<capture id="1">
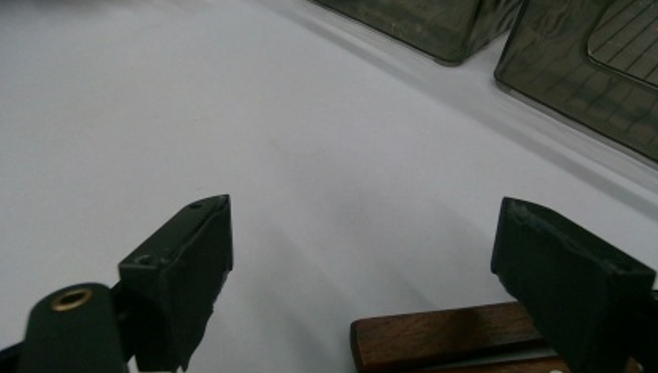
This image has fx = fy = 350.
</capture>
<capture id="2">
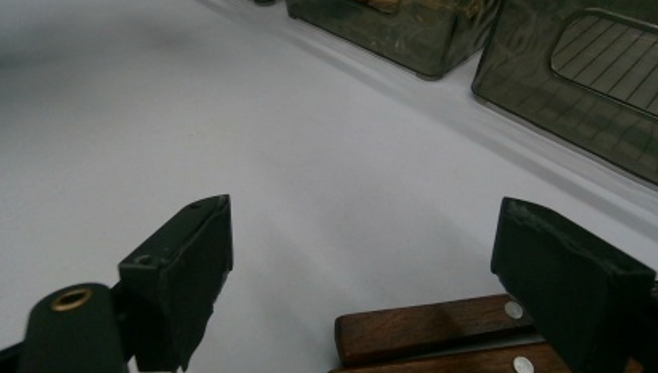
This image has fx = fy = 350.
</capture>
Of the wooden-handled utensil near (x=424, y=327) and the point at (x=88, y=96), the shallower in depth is the wooden-handled utensil near (x=424, y=327).
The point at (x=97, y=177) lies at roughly 7.0 in from the camera.
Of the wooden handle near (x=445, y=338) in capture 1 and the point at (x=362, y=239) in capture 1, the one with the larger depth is the point at (x=362, y=239) in capture 1.
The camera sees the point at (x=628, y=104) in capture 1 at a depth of 6.0 in.
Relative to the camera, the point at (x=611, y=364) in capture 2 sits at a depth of 2.5 in.
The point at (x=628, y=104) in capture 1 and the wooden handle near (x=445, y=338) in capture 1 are 5.3 in apart.
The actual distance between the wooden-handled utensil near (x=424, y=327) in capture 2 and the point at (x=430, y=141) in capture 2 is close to 4.1 in.
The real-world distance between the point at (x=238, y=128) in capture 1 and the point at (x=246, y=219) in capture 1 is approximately 2.3 in.
